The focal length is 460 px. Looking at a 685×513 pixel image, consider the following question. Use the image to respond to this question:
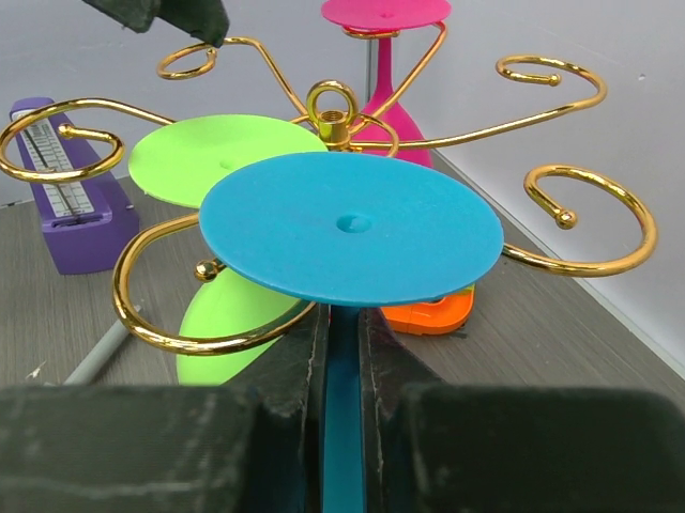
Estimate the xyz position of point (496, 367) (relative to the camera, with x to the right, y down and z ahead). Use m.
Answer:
(0.164, 0.118, 0.487)

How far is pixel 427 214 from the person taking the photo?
0.121 metres

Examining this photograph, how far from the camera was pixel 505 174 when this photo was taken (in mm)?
659

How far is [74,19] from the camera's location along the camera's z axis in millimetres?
639

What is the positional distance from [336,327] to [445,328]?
0.399 meters

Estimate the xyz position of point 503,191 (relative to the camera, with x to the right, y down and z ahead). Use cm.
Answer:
(23.8, -9.6, 67.6)

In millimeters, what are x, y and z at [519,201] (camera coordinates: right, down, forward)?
(252, -78, 650)

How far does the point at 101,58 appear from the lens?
68.1cm

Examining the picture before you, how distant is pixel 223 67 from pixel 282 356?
77.0cm

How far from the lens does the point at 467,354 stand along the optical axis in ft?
1.636

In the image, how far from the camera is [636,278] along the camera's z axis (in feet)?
1.690

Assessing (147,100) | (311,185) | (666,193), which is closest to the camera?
(311,185)

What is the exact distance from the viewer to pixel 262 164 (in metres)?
0.135

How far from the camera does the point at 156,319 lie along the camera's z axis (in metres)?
0.536

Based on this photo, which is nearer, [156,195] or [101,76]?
[156,195]

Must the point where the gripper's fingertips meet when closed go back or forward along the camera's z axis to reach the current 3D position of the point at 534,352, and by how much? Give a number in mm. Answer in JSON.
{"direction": "forward", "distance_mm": 349}

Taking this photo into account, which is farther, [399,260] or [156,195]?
[156,195]

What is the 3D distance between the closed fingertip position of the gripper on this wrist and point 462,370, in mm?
373

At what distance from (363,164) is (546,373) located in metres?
0.425

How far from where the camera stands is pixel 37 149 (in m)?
0.496

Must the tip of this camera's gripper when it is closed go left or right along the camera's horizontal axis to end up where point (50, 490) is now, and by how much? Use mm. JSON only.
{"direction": "left", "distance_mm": 20}

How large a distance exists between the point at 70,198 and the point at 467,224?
0.552m

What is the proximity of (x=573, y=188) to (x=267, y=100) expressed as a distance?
0.540 metres

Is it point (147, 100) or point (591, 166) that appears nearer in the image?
point (591, 166)

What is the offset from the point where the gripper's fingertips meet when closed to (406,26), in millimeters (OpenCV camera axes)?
(33, -140, 95)

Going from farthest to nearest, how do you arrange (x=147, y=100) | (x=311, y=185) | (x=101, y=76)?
(x=147, y=100) > (x=101, y=76) > (x=311, y=185)

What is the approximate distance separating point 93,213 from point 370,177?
525 mm
